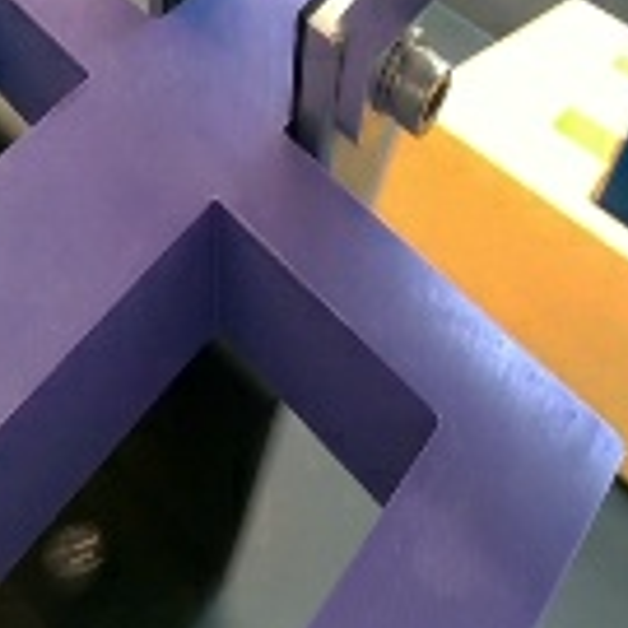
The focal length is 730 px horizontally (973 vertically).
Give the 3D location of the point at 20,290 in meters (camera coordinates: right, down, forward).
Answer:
(-0.043, -0.003, 0.103)

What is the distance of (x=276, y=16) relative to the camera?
0.444 feet

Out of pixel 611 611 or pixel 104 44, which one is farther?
pixel 611 611

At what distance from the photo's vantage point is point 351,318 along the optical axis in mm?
108

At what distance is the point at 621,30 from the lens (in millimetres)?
409

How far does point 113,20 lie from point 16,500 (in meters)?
0.068

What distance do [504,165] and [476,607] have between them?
0.166 m

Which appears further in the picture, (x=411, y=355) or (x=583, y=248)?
(x=583, y=248)

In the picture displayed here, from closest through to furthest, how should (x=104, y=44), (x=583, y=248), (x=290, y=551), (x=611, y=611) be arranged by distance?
1. (x=104, y=44)
2. (x=290, y=551)
3. (x=611, y=611)
4. (x=583, y=248)

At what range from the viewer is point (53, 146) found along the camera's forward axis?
0.378 feet

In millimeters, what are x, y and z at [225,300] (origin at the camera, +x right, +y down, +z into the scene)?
(-16, -2, 128)

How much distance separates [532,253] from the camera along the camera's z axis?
9.57 inches

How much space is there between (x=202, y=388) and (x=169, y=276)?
0.131ft

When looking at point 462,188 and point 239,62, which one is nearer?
point 239,62

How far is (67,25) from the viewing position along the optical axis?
0.424 ft

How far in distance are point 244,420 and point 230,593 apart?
0.041 metres

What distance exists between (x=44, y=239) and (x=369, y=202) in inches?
8.52

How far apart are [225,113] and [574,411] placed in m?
0.064

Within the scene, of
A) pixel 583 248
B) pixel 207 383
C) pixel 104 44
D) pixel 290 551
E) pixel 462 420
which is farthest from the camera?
pixel 583 248

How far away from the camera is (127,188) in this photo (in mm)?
113

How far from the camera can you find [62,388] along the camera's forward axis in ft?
0.336

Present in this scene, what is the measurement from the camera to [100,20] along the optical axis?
130 millimetres

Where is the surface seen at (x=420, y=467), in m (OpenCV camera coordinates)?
(0.014, 0.015, 0.099)
